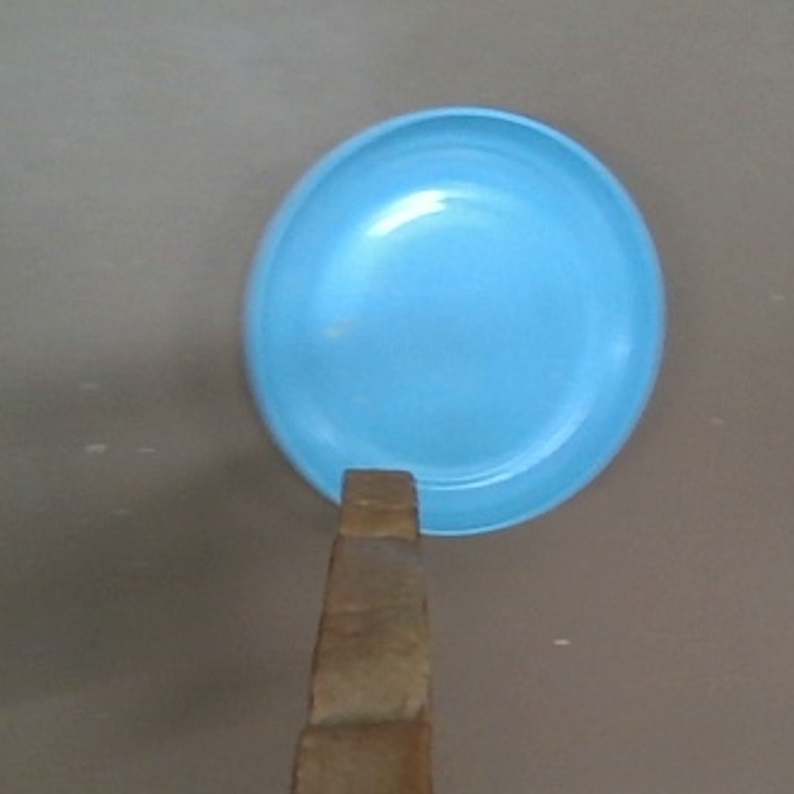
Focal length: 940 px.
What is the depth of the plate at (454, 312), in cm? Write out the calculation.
Real size ≈ 20.2 cm
Edge pixels: (258, 248), (650, 385)
Size in the image = √((650 - 258)² + (385 - 248)²) = 415 px
Depth = focal length × real size / size in the image = 940 × 20.2 / 415 = 45.8 cm
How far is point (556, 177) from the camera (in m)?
0.44
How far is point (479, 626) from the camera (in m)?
0.52
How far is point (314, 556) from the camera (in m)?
0.48
